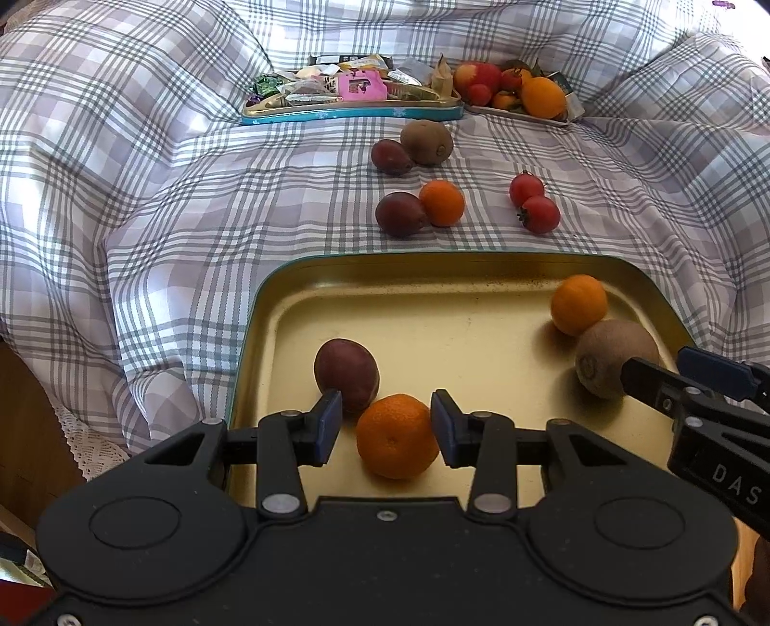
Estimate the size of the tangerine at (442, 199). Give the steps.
Actual size ≈ 4.1 cm
Edge pixels: (433, 180), (454, 225)
Size in the image = √((454 − 433)² + (225 − 180)²) = 50 px
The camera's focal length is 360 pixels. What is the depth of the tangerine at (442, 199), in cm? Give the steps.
Distance from the camera = focal length × actual size / size in the image = 360 × 4.1 / 50 = 29.5 cm
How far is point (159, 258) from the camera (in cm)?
25.6
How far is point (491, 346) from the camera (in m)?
0.241
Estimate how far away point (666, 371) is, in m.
0.122
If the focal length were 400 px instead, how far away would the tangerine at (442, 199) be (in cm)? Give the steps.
Distance from the camera = focal length × actual size / size in the image = 400 × 4.1 / 50 = 32.8 cm
